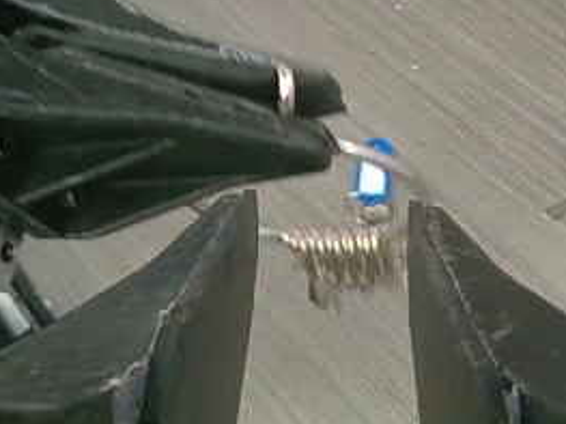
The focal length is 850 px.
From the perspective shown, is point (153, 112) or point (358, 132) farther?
point (358, 132)

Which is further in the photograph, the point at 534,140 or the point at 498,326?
the point at 534,140

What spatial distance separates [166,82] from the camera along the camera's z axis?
0.202 meters

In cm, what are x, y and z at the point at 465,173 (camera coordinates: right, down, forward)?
(11.6, -2.4, 52.6)

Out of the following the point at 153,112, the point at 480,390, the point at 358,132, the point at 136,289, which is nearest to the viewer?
the point at 480,390

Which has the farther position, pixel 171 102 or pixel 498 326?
pixel 171 102

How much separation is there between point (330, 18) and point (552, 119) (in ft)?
0.584

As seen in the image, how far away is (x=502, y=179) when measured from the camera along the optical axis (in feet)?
1.700

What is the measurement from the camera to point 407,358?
0.483 m

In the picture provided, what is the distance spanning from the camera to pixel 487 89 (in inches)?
21.67

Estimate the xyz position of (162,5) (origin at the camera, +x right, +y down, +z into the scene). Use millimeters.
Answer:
(-93, -160, 646)

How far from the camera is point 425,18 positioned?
587 millimetres

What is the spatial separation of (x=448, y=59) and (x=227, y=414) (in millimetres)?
483

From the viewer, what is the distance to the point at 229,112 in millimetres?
205

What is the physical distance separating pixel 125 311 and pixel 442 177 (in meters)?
0.449

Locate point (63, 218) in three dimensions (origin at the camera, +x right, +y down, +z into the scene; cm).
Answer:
(-5.9, 0.1, 23.2)

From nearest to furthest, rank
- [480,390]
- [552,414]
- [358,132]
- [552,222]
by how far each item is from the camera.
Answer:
[552,414]
[480,390]
[552,222]
[358,132]

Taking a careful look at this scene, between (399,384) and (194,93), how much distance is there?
12.28 inches

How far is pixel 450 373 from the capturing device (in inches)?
3.40

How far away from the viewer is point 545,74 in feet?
1.790

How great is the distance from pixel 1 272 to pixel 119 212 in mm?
35

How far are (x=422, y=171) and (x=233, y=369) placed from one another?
426 millimetres

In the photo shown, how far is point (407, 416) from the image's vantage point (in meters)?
0.469
